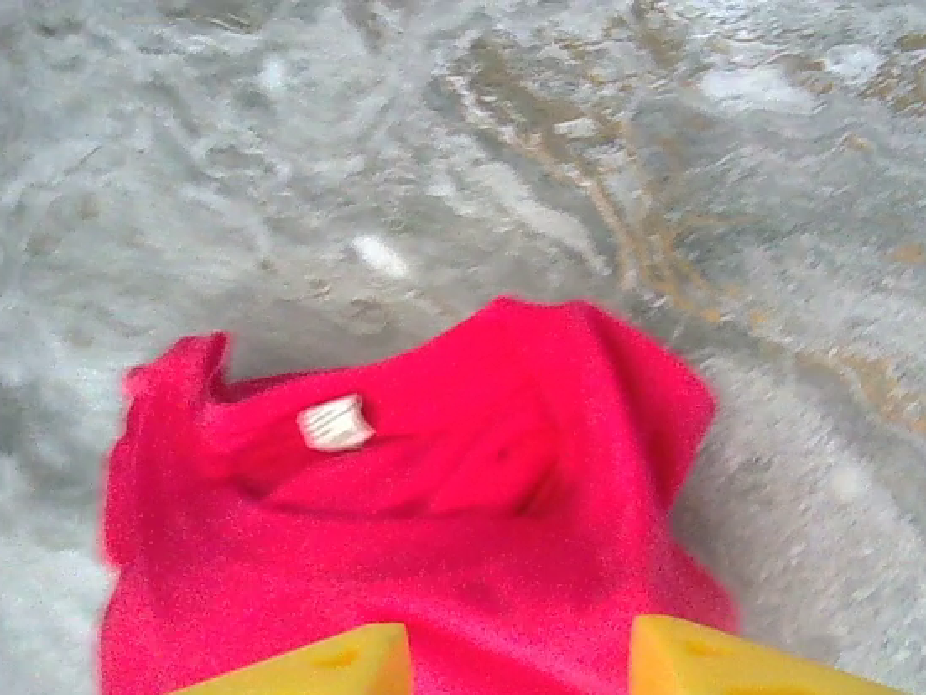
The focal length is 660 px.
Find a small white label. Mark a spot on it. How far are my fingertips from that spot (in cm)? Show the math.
Where the fingertips would meet: pixel (521, 652), depth ≈ 9.3 cm
Small white label: pixel (331, 427), depth ≈ 23.6 cm
Forward = object depth - fingertip depth = 23.6 - 9.3 = 14.3 cm
Right of the fingertips ≈ -6.7 cm
Down from the fingertips ≈ -2.7 cm
Total distance = sqrt(forward^2 + right^2 + down^2) = sqrt(14.3^2 + (-6.7)^2 + (-2.7)^2) = 16.0 cm
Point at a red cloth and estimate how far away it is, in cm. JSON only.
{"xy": [495, 521], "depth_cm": 20.3}
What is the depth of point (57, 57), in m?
0.374
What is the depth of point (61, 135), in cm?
37.1
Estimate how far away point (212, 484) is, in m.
0.258
